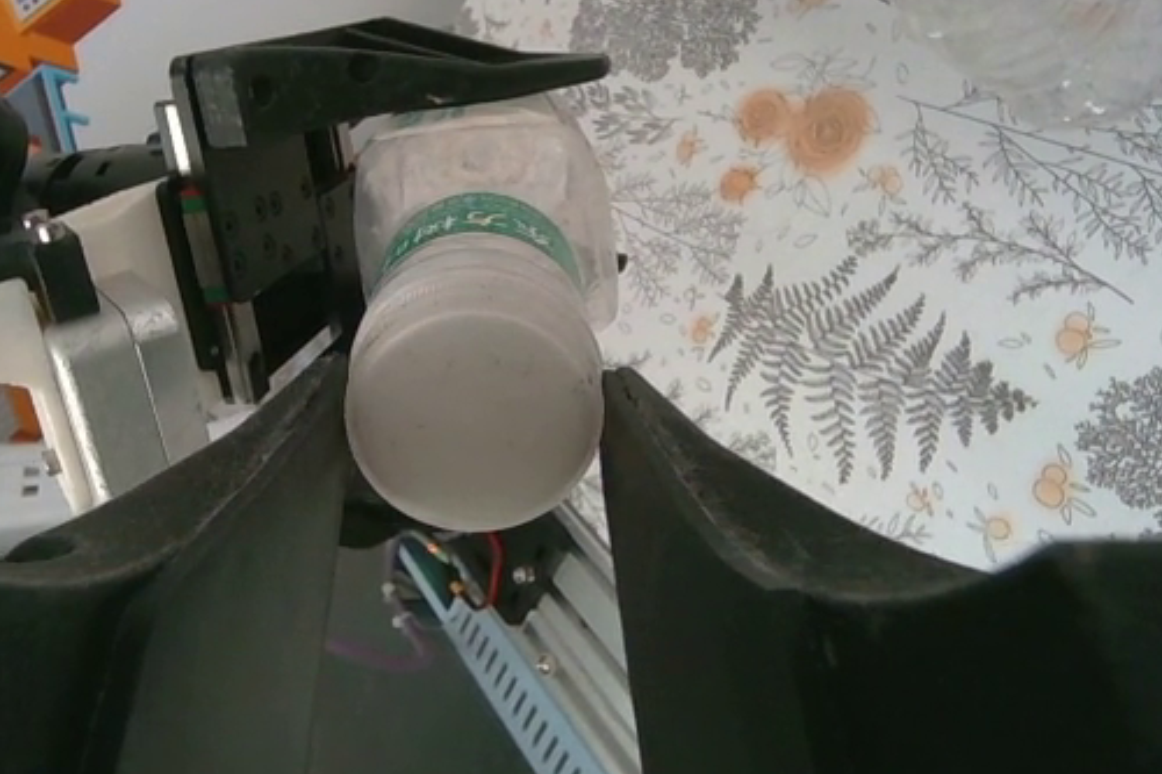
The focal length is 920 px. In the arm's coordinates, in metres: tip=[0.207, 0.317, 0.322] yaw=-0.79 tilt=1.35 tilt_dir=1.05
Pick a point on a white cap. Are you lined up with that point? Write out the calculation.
White cap: pixel (475, 387)
Where the gripper would land if it went straight down: (472, 378)
Offset right in the picture ≈ 0.011 m
Offset up in the picture ≈ -0.004 m
Picture right, in the arm's axes = (cos(yaw), sin(yaw)) = (cos(-0.79), sin(-0.79)) = (0.704, -0.710)
Picture up, in the arm's axes = (-sin(yaw), cos(yaw)) = (0.710, 0.704)
Move = offset right · picture right + offset up · picture up = 0.011 · (0.704, -0.710) + (-0.004) · (0.710, 0.704) = (0.005, -0.011) m
Goal = tip + move = (0.207, 0.317) + (0.005, -0.011) = (0.212, 0.306) m
Distance to move = √(0.005² + (-0.011)²) = 0.012 m
Lined up (within 0.02 m)? 0.012 < 0.02, so yes
